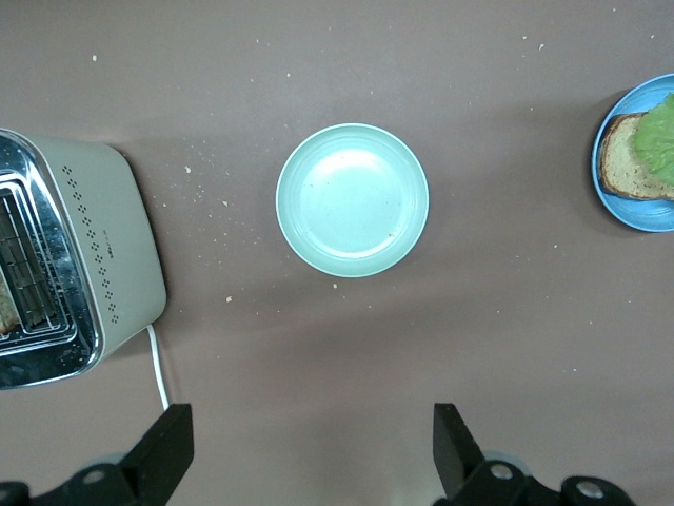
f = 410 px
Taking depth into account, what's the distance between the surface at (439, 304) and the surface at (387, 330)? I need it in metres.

0.08 metres

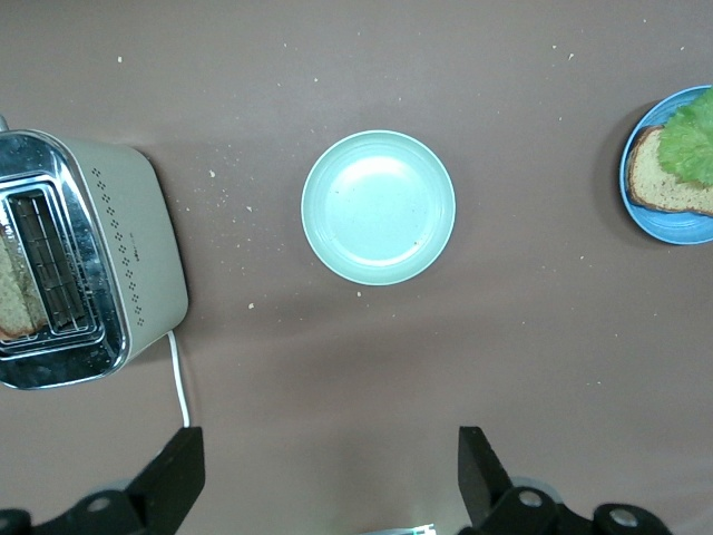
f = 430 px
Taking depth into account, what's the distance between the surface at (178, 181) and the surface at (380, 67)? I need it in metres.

0.30 metres

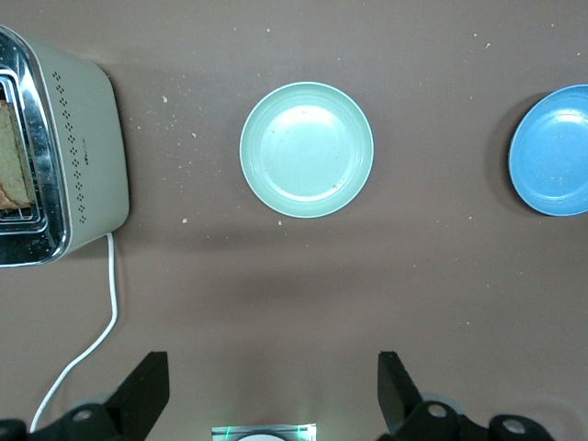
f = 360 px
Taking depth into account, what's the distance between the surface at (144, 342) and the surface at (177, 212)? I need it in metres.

0.24 metres

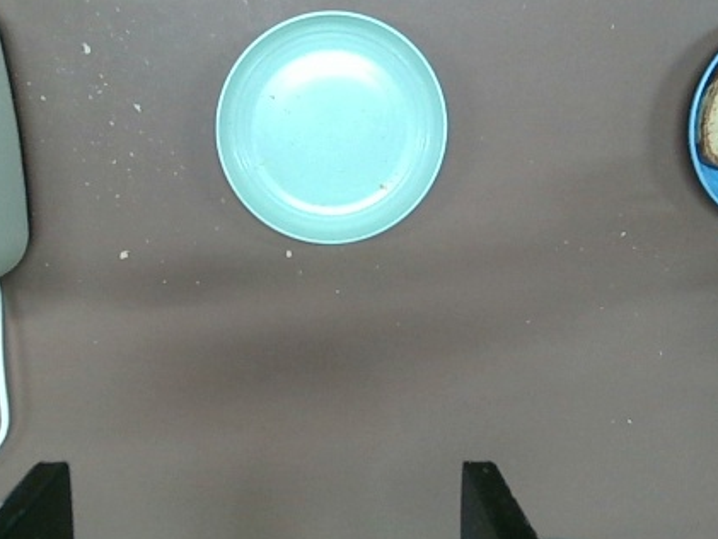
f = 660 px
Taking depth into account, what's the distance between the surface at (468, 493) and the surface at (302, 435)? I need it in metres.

0.53 metres

